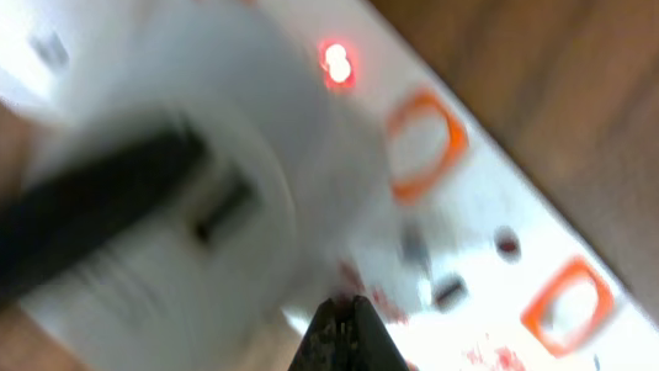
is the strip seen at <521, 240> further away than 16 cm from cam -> no
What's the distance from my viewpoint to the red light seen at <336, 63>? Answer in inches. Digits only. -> 3.3
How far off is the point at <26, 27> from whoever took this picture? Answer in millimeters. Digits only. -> 81
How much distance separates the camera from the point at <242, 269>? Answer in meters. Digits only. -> 0.060
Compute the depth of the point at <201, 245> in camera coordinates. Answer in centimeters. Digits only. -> 5.9
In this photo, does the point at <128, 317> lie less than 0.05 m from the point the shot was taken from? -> no
